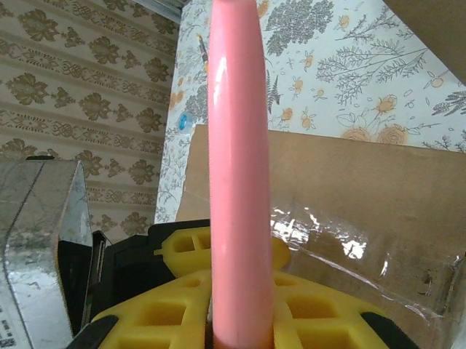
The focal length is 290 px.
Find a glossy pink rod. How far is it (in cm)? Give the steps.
Pixel: (238, 143)
Edge pixels: (209, 175), (268, 173)
Size in the image = √((268 − 209)² + (175 − 173)²) = 59 px
Physical size ≈ 1.3 cm
Distance from the camera = focal length × physical size / size in the image = 290 × 1.3 / 59 = 6.4 cm
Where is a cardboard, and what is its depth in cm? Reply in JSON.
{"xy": [435, 21], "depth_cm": 17.3}
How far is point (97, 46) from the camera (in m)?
0.685
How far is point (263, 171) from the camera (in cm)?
6.1
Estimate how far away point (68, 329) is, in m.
0.086
